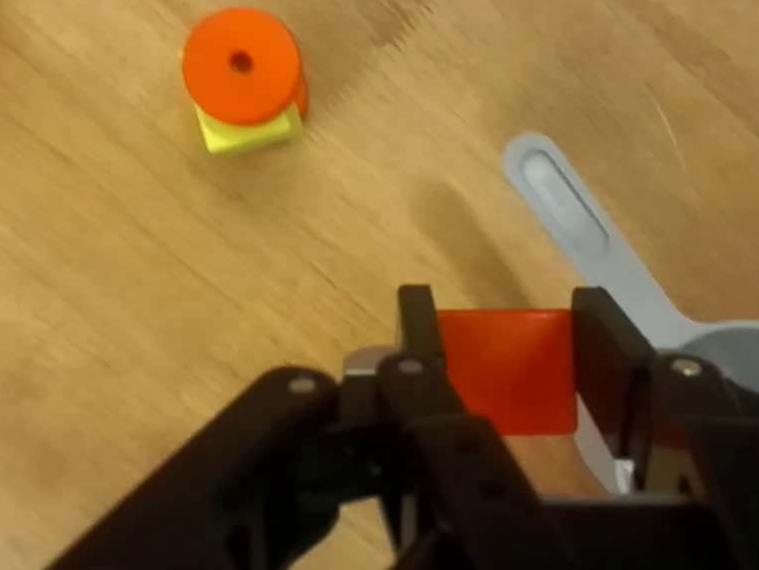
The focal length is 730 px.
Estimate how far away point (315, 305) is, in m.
0.283
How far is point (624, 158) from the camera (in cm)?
29.4
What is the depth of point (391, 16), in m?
0.280
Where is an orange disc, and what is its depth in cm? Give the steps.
Position in the image: (239, 67)
Edges: (223, 11), (260, 123)
Size in pixels = √((260 − 223)² + (123 − 11)²) = 118 px
True size ≈ 3.5 cm
Distance = focal length × true size / size in pixels = 730 × 3.5 / 118 = 21.7 cm
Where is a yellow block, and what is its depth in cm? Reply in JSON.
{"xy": [230, 139], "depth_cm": 23.6}
